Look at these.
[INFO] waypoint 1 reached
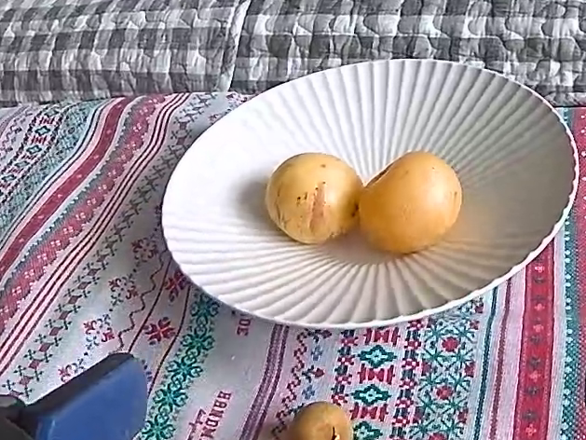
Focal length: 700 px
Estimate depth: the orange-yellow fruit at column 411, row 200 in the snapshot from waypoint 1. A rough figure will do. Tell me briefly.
About 0.32 m from the camera.
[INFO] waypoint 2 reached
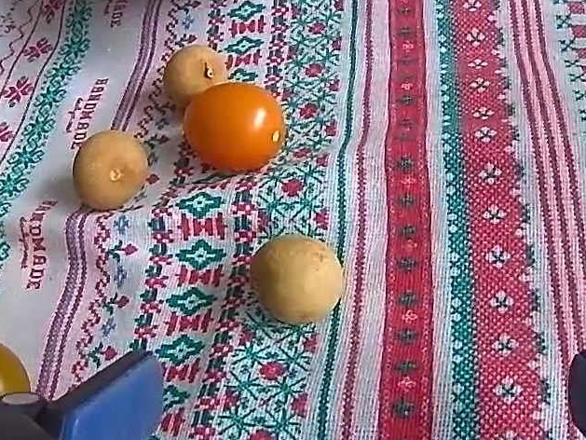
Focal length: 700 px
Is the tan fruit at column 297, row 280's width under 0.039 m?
Yes.
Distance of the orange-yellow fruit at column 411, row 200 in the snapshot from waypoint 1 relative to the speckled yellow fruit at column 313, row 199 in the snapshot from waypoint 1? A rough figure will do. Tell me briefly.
My estimate is 0.05 m.
